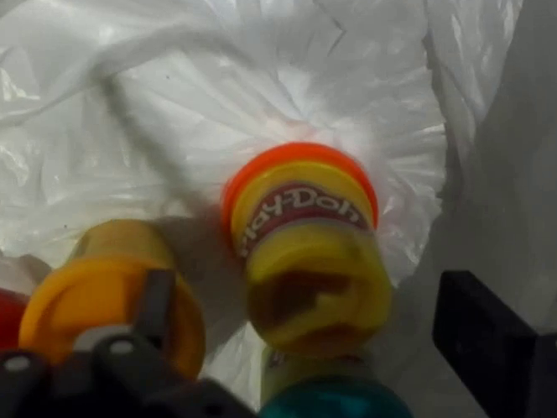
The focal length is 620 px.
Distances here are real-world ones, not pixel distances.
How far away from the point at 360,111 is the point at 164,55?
6.4cm

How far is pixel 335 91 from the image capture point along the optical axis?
197 millimetres

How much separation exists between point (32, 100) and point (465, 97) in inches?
5.30

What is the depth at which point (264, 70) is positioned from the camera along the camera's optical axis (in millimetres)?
192

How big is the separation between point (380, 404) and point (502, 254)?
2.73 inches

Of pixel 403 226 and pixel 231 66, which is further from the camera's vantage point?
pixel 403 226

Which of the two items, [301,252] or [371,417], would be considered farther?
[371,417]

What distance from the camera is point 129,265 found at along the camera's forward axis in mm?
156

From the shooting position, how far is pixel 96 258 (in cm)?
15.8

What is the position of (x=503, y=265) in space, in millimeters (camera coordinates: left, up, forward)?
(-73, -19, 213)

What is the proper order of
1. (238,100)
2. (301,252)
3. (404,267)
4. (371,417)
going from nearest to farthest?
(301,252)
(371,417)
(238,100)
(404,267)

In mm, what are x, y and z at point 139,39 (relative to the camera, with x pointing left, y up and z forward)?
(42, 52, 184)

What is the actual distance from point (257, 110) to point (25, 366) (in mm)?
114

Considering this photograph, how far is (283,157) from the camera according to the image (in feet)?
0.634

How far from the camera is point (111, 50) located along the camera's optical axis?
0.605ft

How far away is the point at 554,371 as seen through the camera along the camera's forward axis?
0.116 meters

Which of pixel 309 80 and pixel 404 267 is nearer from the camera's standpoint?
pixel 309 80

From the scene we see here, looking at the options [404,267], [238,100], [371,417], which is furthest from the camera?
[404,267]

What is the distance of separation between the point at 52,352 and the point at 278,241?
0.066 metres

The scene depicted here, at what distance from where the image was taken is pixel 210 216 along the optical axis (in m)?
0.207

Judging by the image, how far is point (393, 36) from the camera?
0.194 meters

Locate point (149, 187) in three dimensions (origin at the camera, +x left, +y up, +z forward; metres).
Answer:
(0.043, 0.007, 0.202)

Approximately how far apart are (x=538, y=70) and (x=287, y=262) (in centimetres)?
9.7
